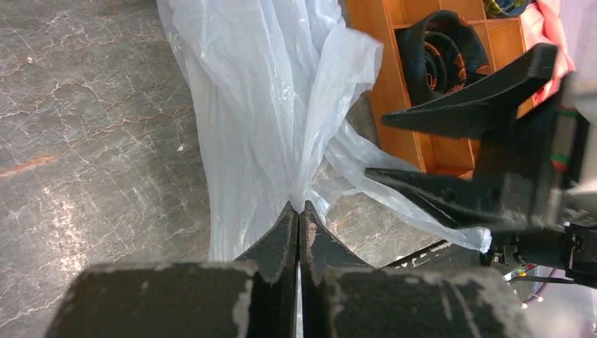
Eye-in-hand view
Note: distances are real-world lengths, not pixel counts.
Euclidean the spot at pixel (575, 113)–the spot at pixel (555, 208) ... 4.8 cm.
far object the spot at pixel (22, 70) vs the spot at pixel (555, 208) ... The spot at pixel (22, 70).
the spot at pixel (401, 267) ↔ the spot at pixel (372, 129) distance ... 16.4 cm.
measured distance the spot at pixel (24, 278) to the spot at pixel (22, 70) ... 13.3 cm.
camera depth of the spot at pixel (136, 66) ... 22.6 cm.
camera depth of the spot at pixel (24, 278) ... 19.1 cm.
